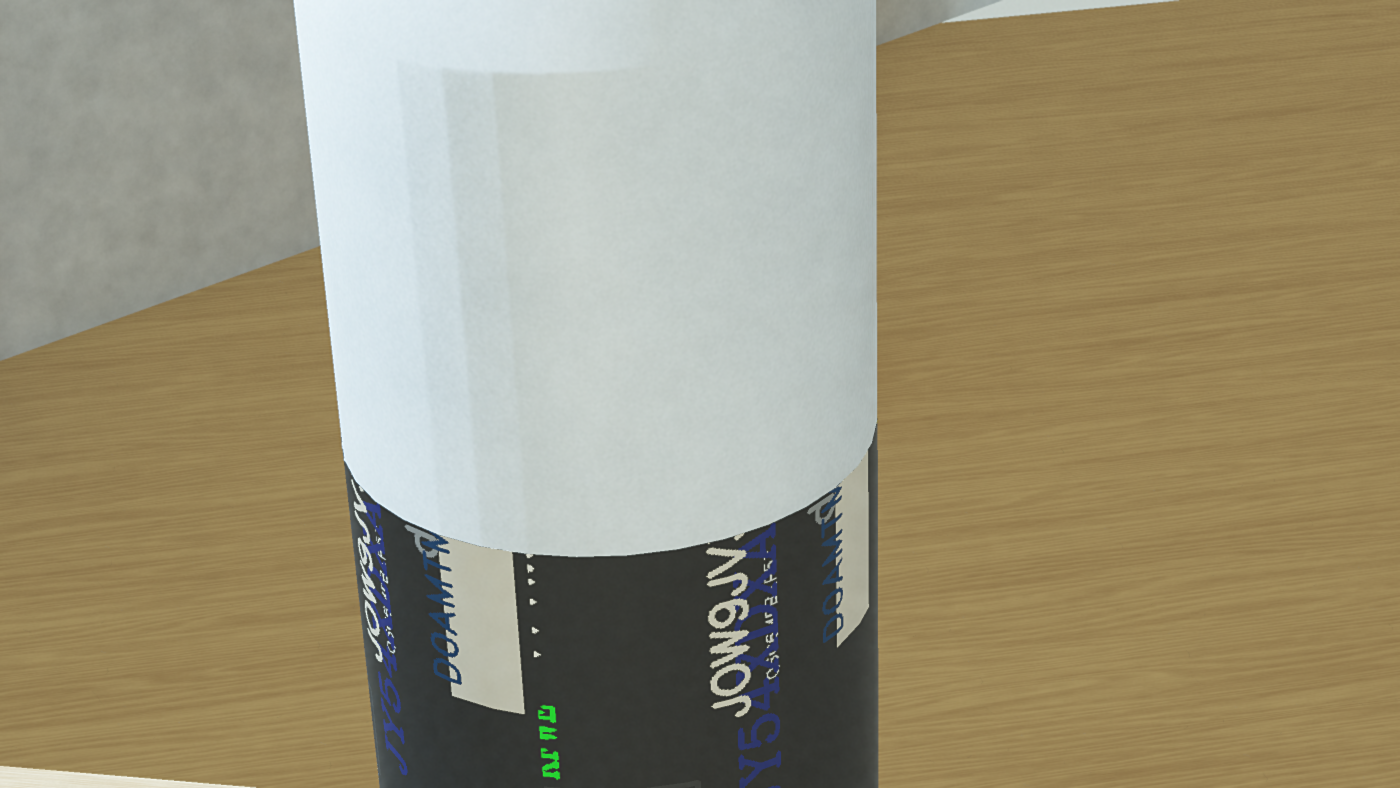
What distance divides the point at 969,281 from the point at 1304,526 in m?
0.844

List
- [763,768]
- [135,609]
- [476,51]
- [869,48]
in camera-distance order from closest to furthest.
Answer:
[476,51] < [869,48] < [763,768] < [135,609]

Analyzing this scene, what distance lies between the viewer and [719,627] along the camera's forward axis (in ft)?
1.348

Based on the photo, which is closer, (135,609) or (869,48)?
(869,48)

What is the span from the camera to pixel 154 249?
161.56 inches

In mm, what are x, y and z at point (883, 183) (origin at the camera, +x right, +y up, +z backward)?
(307, 352, -4464)

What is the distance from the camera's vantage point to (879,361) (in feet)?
12.757

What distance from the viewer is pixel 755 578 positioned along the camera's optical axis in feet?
1.346

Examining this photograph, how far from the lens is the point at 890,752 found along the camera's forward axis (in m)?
3.030

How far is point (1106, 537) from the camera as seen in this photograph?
135.04 inches

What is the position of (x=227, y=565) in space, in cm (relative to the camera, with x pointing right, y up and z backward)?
(-61.0, -22.1, -344.1)

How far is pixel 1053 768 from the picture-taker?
299.2 centimetres

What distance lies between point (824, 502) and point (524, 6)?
0.316 ft

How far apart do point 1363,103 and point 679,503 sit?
4496 mm

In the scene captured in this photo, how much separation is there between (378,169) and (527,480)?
5.1 centimetres

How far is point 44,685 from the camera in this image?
3.209 meters

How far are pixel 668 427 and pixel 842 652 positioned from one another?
0.202ft

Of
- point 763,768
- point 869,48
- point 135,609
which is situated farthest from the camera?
point 135,609

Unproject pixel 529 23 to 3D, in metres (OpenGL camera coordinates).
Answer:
(-0.023, 0.051, -0.365)

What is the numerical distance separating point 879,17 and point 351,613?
2105 mm

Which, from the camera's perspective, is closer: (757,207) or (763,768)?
(757,207)

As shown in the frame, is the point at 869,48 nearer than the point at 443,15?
No

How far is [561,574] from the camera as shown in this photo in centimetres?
40.3
